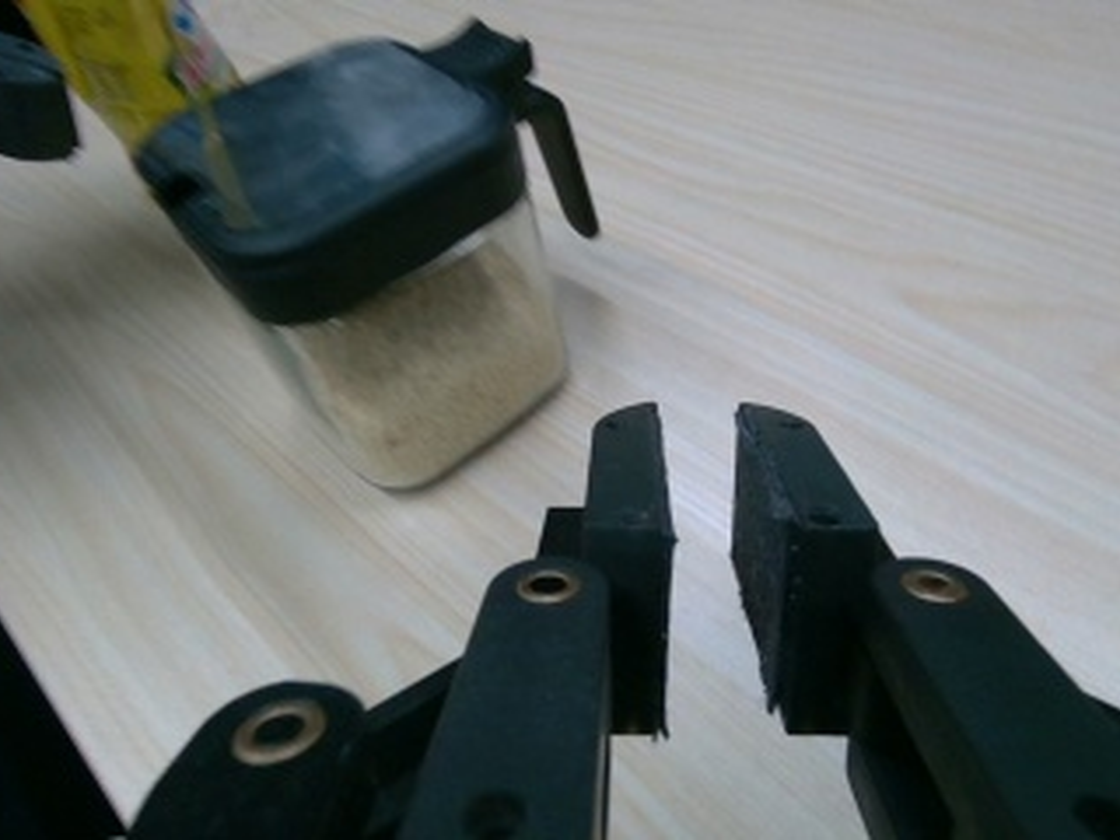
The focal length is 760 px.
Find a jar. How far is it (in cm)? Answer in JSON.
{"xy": [379, 267], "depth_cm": 16.0}
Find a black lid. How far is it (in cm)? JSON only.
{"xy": [372, 148], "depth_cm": 16.2}
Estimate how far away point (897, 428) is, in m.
0.212
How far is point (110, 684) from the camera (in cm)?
18.8
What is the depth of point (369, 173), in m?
0.157
